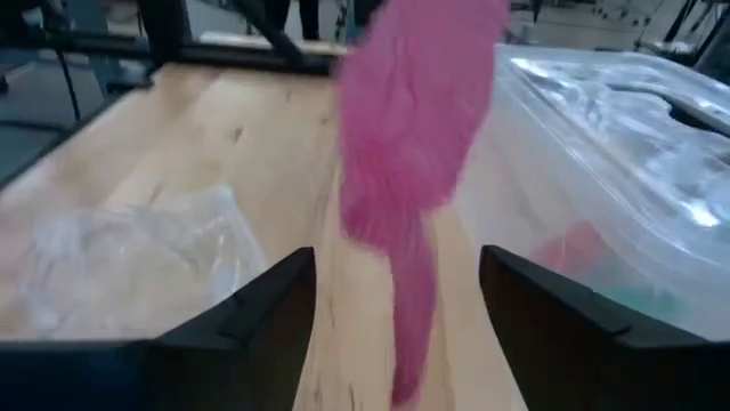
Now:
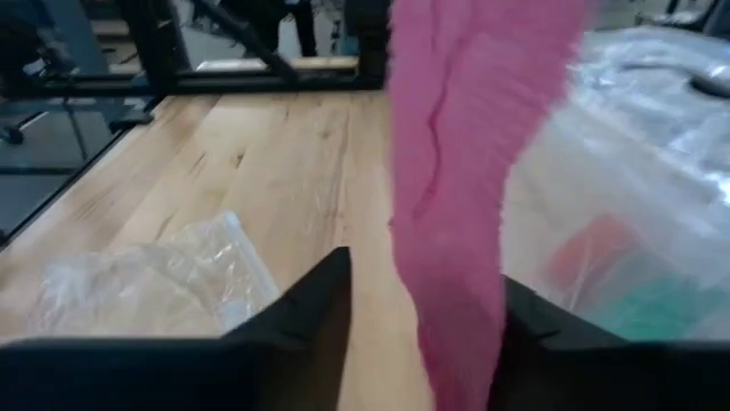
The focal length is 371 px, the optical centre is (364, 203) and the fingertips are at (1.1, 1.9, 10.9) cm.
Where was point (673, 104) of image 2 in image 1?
[654, 128]
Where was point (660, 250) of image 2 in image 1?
[633, 261]
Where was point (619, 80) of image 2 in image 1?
[609, 101]
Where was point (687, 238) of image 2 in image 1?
[661, 251]
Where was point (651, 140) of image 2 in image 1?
[630, 159]
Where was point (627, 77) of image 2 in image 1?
[617, 99]
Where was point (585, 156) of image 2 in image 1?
[568, 165]
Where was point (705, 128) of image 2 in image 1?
[679, 153]
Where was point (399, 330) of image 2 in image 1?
[382, 310]
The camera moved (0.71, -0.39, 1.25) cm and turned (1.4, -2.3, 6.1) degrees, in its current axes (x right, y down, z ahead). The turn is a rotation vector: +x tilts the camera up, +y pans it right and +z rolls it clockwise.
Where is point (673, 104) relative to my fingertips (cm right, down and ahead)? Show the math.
Match in image 1: (654, 128)
Lens distortion: small
Without the rotation = (654, 128) rotated by (-1.4, 2.3, -6.1) degrees = (667, 103)
Disparity in x = 667 - 673 = -6 px, too small to triangulate
Depth ≈ 20.8 cm
Right of the camera ≈ 17.6 cm
Down from the camera ≈ -5.6 cm
From the fingertips = (right, down, depth) - fingertips = (17.6, -5.6, 20.8) - (1.1, 1.9, 10.9) = (16.5, -7.5, 9.9) cm
Between the fingers? no
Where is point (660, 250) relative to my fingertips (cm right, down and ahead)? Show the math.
Match in image 1: (633, 261)
Lens distortion: small
Without the rotation = (633, 261) rotated by (-1.4, 2.3, -6.1) degrees = (663, 241)
Disparity in y = 241 - 250 = -9 px, too small to triangulate
Depth ≈ 13.9 cm
Right of the camera ≈ 11.3 cm
Down from the camera ≈ 1.8 cm
From the fingertips = (right, down, depth) - fingertips = (11.3, 1.8, 13.9) - (1.1, 1.9, 10.9) = (10.2, -0.1, 3.0) cm
Between the fingers? no
